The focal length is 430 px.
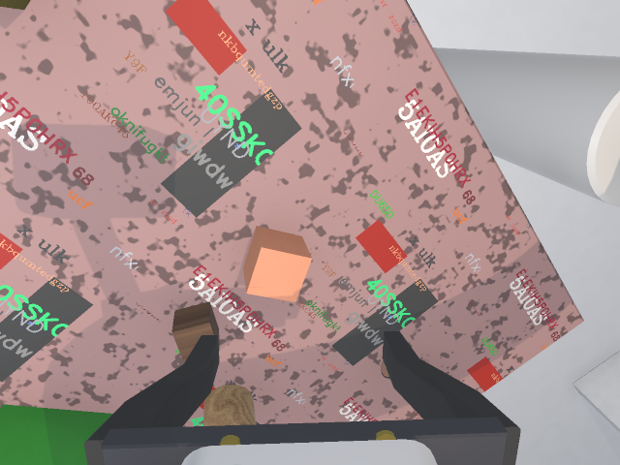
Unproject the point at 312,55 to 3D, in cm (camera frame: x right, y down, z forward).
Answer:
(0.1, -9.0, 21.8)

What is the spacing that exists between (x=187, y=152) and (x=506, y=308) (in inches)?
9.87

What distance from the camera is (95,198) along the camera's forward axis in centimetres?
22.5

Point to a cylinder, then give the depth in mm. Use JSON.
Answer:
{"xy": [229, 407], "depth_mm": 277}

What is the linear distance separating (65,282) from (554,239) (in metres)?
1.46

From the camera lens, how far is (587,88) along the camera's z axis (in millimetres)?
263

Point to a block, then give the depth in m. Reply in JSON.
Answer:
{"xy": [193, 326], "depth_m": 0.245}

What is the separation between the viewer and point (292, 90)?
22.3 cm

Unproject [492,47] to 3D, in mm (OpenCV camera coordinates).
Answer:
(459, -464, 1075)

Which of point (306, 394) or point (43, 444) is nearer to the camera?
point (43, 444)

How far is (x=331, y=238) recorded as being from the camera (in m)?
0.26

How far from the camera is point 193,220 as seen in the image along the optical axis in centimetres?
24.1

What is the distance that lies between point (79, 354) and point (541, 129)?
333 mm

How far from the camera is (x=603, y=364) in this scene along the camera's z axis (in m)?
1.67

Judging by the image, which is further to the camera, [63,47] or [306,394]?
[306,394]

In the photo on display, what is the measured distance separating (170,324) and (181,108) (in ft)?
0.43

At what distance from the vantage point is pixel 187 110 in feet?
0.71

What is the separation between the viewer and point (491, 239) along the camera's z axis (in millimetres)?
289

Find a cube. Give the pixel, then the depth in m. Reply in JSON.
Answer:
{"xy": [276, 264], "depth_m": 0.231}
